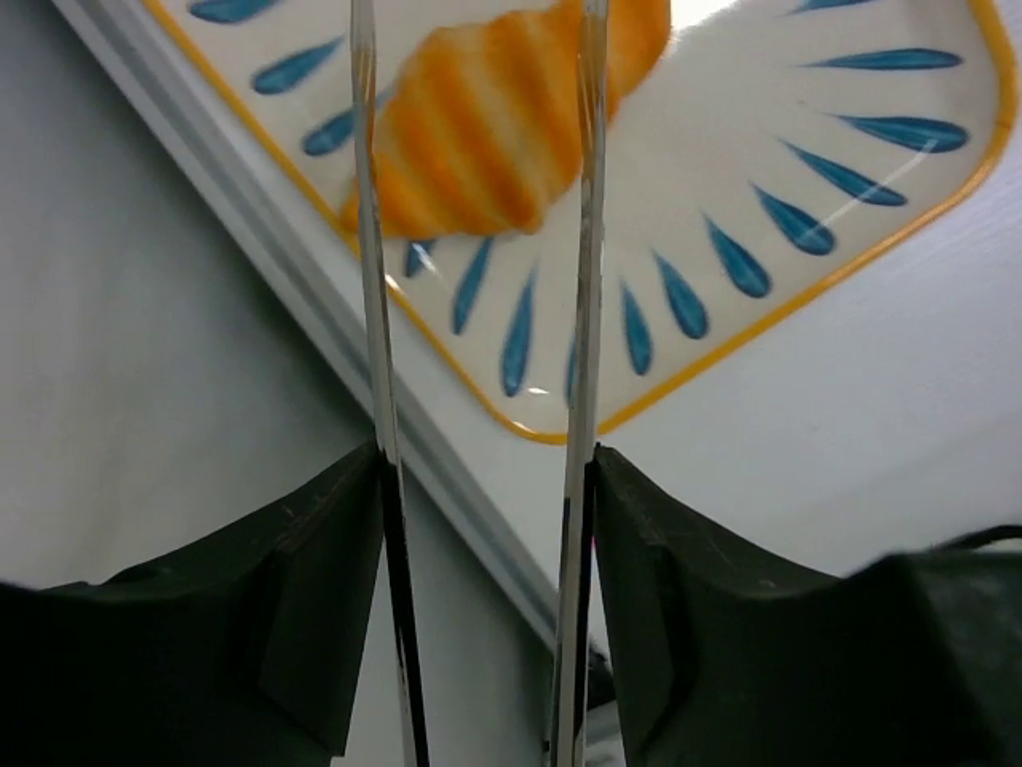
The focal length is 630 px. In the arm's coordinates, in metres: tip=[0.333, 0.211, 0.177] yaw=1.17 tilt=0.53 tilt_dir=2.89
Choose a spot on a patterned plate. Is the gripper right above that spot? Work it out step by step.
Patterned plate: pixel (796, 135)
Spot straight below the gripper: (529, 305)
Offset right in the picture ≈ 0.117 m
Offset up in the picture ≈ 0.078 m
Picture right, in the arm's axes = (cos(yaw), sin(yaw)) = (cos(1.17), sin(1.17)) = (0.390, 0.921)
Picture up, in the arm's axes = (-sin(yaw), cos(yaw)) = (-0.921, 0.390)
Move = offset right · picture right + offset up · picture up = 0.117 · (0.390, 0.921) + 0.078 · (-0.921, 0.390) = (-0.026, 0.138) m
Target = tip + move = (0.333, 0.211) + (-0.026, 0.138) = (0.307, 0.349) m
Length of the move = √((-0.026)² + 0.138²) = 0.140 m
Lined up (within 0.02 m)? 0.140 ≥ 0.02, so no
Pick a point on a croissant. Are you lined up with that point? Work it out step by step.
Croissant: pixel (476, 151)
Spot straight below the gripper: (529, 305)
Offset right in the picture ≈ -0.017 m
Offset up in the picture ≈ 0.071 m
Picture right, in the arm's axes = (cos(yaw), sin(yaw)) = (cos(1.17), sin(1.17)) = (0.390, 0.921)
Picture up, in the arm's axes = (-sin(yaw), cos(yaw)) = (-0.921, 0.390)
Move = offset right · picture right + offset up · picture up = -0.017 · (0.390, 0.921) + 0.071 · (-0.921, 0.390) = (-0.072, 0.012) m
Target = tip + move = (0.333, 0.211) + (-0.072, 0.012) = (0.261, 0.223) m
Length of the move = √((-0.072)² + 0.012²) = 0.073 m
Lined up (within 0.02 m)? 0.073 ≥ 0.02, so no
